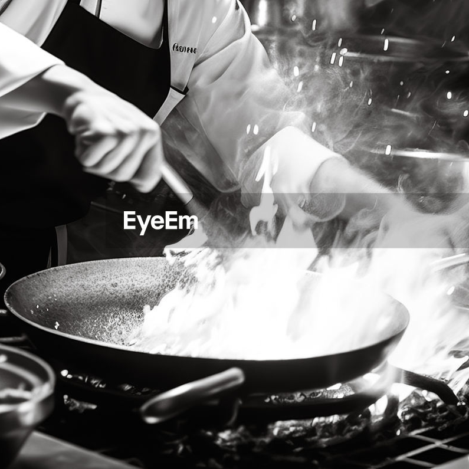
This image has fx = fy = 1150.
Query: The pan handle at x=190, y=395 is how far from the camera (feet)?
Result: 2.9 feet
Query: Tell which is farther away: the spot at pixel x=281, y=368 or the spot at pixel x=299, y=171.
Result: the spot at pixel x=299, y=171
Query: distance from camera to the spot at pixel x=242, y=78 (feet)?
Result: 5.8 feet
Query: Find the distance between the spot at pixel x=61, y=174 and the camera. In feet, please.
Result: 5.4 feet
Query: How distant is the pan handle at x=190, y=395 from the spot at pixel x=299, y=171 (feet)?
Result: 2.6 feet
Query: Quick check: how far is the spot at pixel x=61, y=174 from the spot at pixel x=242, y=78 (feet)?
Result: 1.1 feet
